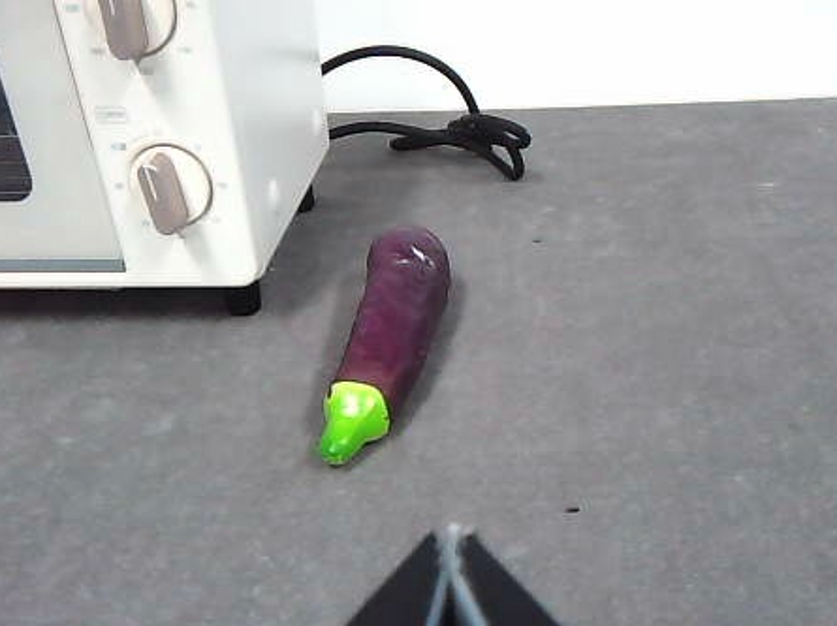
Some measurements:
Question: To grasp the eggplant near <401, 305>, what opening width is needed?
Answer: roughly 3.5 cm

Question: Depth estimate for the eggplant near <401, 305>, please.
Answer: roughly 38.2 cm

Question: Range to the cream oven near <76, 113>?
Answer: roughly 37.1 cm

